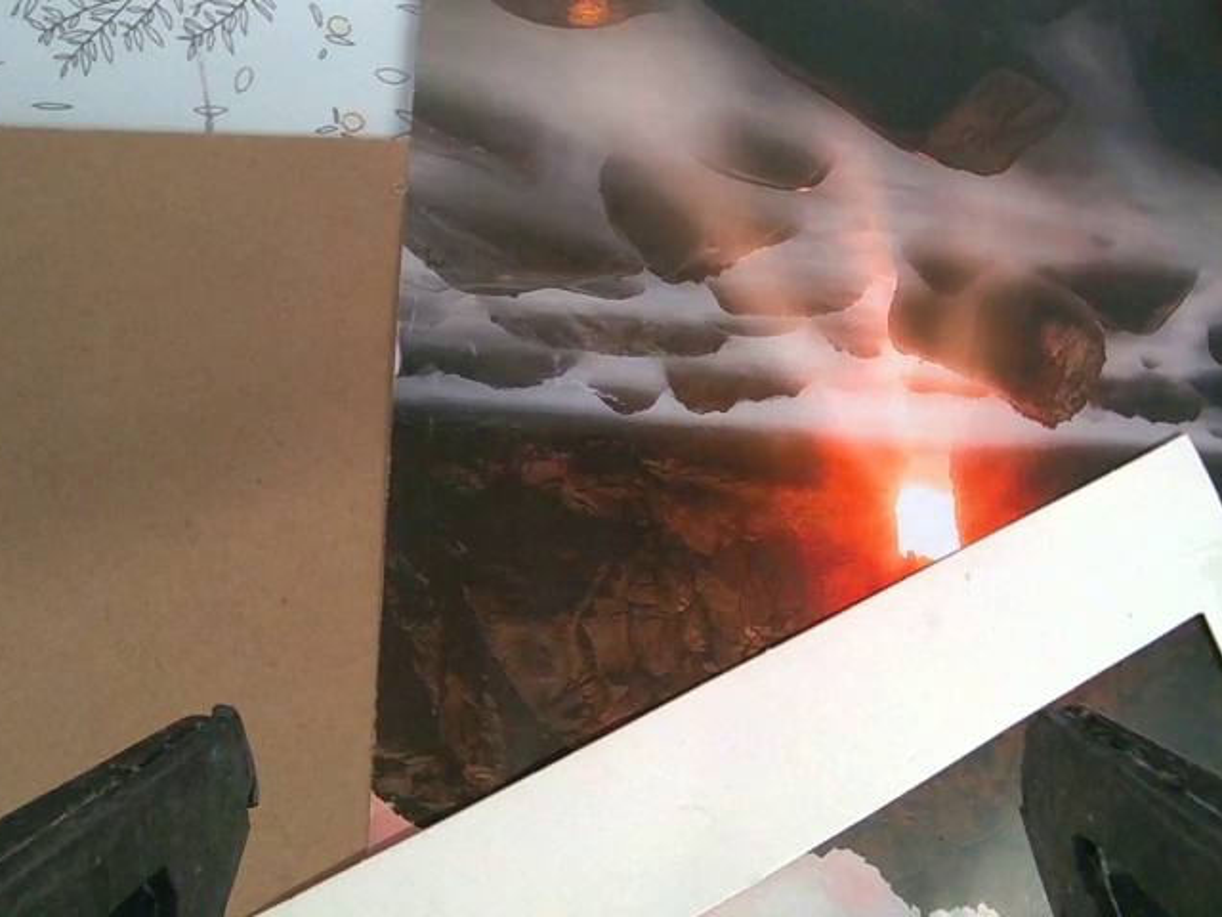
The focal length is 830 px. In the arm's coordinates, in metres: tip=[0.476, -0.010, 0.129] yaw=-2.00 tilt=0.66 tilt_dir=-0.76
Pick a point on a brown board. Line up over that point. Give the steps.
Brown board: at (155, 272)
Spot straight below the gripper: (522, 681)
Error right in the image ≈ -0.091 m
Error up in the image ≈ 0.099 m
Image right, in the arm's axes = (cos(yaw), sin(yaw)) = (cos(-2.00), sin(-2.00)) = (-0.416, -0.909)
Image up, in the arm's axes = (-sin(yaw), cos(yaw)) = (0.909, -0.416)
Move = error right * image right + error up * image up = -0.091 * (-0.416, -0.909) + 0.099 * (0.909, -0.416) = (0.128, 0.042) m
New position = tip + move = (0.476, -0.010) + (0.128, 0.042) = (0.604, 0.032) m
Distance to move = sqrt(0.128^2 + 0.042^2) = 0.135 m
Lined up already (within 0.02 m)? 0.135 >= 0.02, so no
